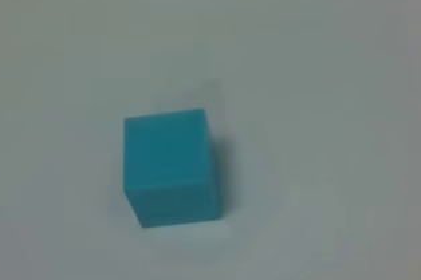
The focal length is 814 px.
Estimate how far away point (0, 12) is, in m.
0.511
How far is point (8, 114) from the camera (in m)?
0.461
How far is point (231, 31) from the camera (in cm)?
46.6
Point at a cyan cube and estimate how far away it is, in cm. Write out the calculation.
Position in the image: (172, 166)
Edge pixels: (162, 113), (177, 224)
Size in the image = sqrt((177 - 162)**2 + (224 - 113)**2) = 112 px
Physical size ~ 5.5 cm
Depth = focal length * physical size / size in the image = 814 * 5.5 / 112 = 40.0 cm
